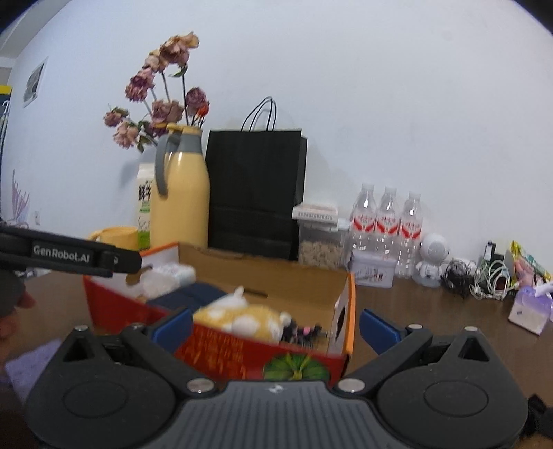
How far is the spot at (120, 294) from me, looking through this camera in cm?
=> ~23.8 centimeters
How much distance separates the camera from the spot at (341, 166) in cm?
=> ~63.8 centimeters
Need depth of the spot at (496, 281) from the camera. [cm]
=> ~48.6 centimeters
